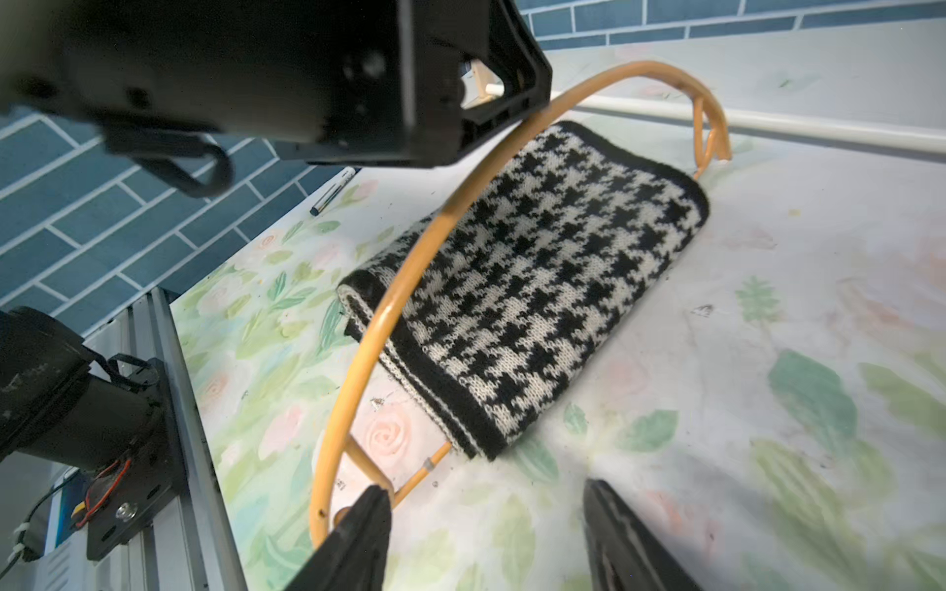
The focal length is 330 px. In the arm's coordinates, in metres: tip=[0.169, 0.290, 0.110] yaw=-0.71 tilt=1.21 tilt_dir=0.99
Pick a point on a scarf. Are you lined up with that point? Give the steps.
Scarf: at (538, 286)
Going straight down, the gripper lands at: (545, 554)
Error right in the image ≈ 0.021 m, ignoring height (the point only appears left of the landing spot because of the viewpoint)
Error up in the image ≈ 0.115 m
Image right, in the arm's axes = (cos(yaw), sin(yaw)) = (cos(-0.71), sin(-0.71)) = (0.758, -0.652)
Image up, in the arm's axes = (-sin(yaw), cos(yaw)) = (0.652, 0.758)
Move = error right · image right + error up · image up = 0.021 · (0.758, -0.652) + 0.115 · (0.652, 0.758) = (0.091, 0.073) m
New position = tip + move = (0.169, 0.290) + (0.091, 0.073) = (0.260, 0.363) m
Distance to move = √(0.091² + 0.073²) = 0.117 m
Lined up (within 0.02 m)? 0.117 ≥ 0.02, so no
